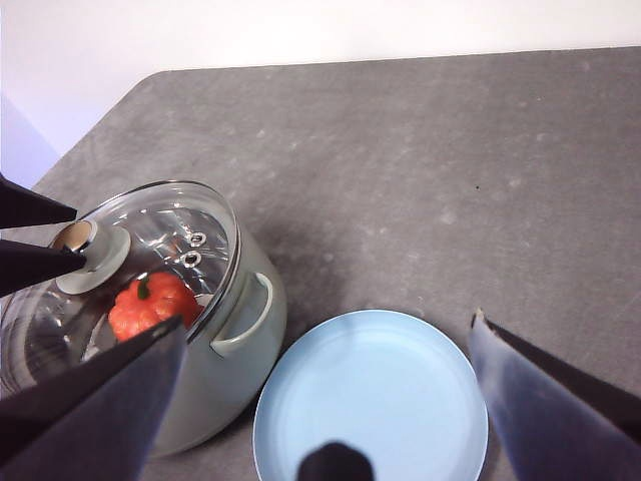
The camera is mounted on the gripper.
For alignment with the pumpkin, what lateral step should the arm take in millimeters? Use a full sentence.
In the left-right direction, the pumpkin is displaced from the claw by 163 mm left.
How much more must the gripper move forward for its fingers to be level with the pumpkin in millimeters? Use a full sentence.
Only counting the approach direction, the pumpkin is forward of the fingertip plane by 256 mm.
